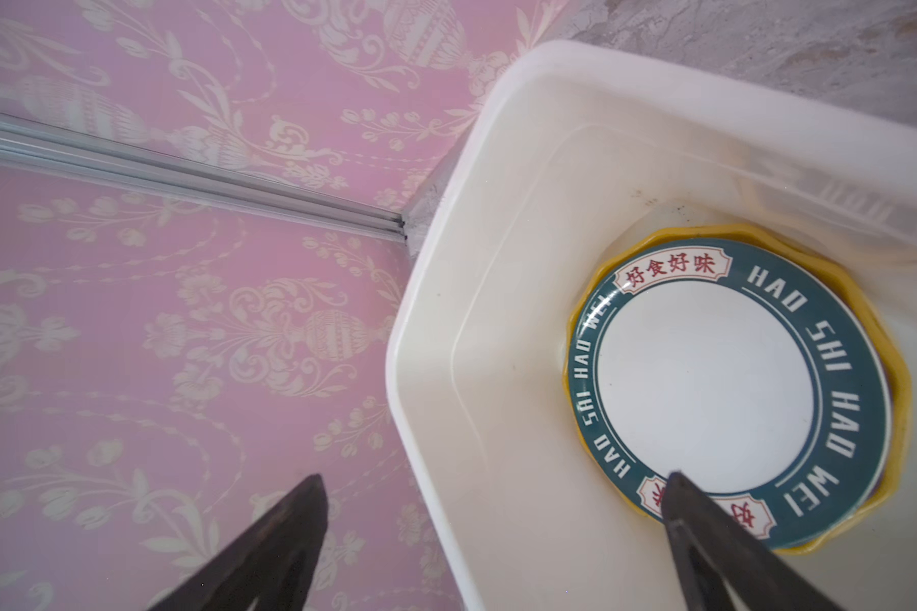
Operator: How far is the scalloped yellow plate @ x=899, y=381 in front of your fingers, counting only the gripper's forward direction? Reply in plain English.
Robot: To be level with the scalloped yellow plate @ x=899, y=381, the gripper must still advance 2.6 inches.
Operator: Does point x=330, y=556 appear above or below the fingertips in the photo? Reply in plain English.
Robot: In the photo, point x=330, y=556 is below the fingertips.
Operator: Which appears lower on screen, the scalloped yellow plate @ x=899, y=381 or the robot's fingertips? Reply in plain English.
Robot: In the photo, the robot's fingertips appear lower than the scalloped yellow plate @ x=899, y=381.
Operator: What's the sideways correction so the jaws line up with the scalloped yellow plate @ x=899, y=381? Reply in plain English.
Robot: The lateral shift required before the jaws line up with the scalloped yellow plate @ x=899, y=381 is 7.7 inches right.
